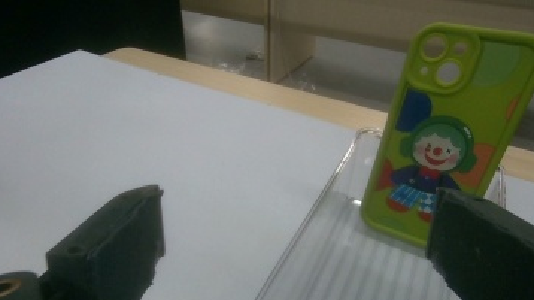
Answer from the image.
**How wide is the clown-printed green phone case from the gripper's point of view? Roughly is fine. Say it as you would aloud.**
three inches

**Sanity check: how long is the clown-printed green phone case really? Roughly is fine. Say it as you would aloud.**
six inches

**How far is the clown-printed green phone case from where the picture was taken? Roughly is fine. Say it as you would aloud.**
eight inches

